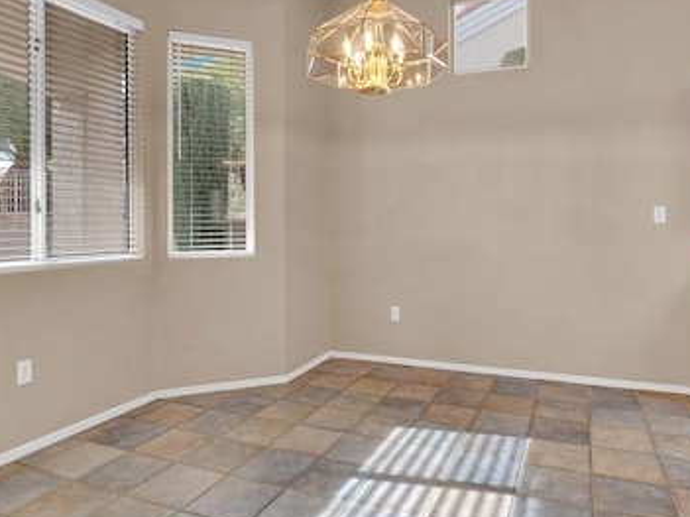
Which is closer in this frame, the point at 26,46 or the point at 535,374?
the point at 26,46

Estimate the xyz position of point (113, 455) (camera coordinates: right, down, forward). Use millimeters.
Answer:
(-1176, 993, 2746)

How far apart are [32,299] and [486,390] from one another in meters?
2.85

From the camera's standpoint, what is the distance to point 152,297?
11.5 feet

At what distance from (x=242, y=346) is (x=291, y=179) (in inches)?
50.0

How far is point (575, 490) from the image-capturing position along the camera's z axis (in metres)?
2.26

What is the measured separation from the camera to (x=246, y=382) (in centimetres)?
376

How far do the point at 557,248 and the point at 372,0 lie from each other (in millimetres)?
2419

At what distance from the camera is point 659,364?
3447 mm

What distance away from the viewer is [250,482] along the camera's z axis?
2.42 m

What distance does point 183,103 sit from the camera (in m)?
3.50

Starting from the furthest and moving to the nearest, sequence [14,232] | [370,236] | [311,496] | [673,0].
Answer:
1. [370,236]
2. [673,0]
3. [14,232]
4. [311,496]

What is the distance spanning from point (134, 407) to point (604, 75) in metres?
3.87

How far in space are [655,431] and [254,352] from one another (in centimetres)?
258

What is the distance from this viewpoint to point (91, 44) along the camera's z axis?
3.02 metres

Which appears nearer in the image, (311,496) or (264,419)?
(311,496)

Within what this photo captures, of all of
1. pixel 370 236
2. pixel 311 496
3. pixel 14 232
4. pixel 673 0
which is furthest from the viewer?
pixel 370 236

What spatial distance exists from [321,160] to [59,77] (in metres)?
1.96

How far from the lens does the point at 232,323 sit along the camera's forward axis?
12.1 feet

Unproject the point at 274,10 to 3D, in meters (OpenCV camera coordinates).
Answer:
(-0.51, -1.81, 3.60)

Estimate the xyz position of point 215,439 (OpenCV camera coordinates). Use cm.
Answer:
(-70, 98, 290)

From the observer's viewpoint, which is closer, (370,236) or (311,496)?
(311,496)

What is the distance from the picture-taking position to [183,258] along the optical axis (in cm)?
357
